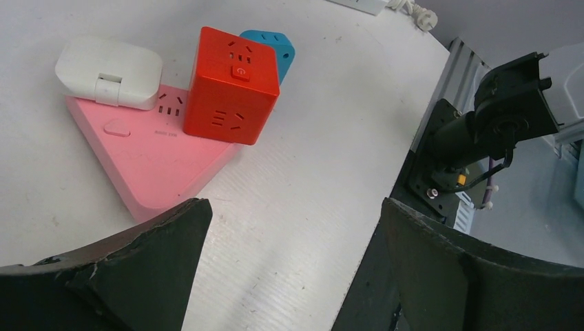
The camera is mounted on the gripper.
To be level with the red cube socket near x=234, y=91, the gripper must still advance 8.7 cm.
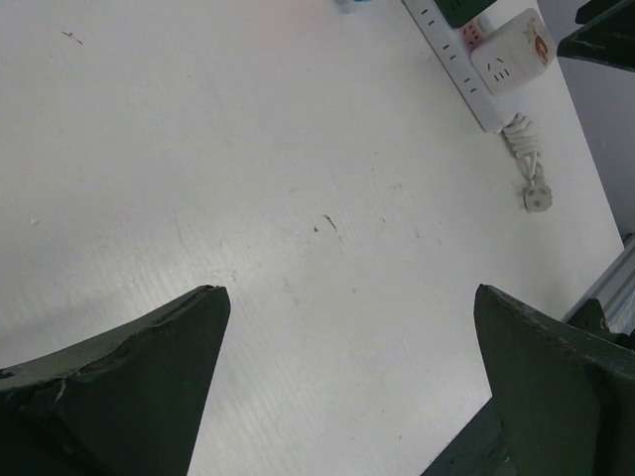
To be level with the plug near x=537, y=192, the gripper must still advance 29.8 cm.
